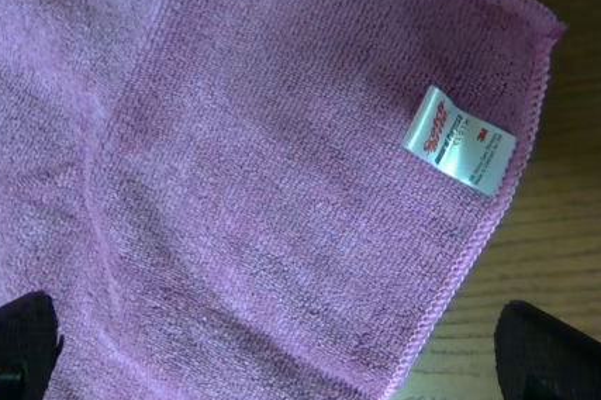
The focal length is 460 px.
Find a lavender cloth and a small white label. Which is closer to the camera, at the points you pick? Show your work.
Lavender cloth: pixel (128, 85), depth ≈ 17.8 cm
Small white label: pixel (453, 140), depth ≈ 15.0 cm
Depths: 15.0 < 17.8
Answer: small white label
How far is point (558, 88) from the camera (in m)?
0.14
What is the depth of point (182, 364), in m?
0.18
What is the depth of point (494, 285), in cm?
15.2
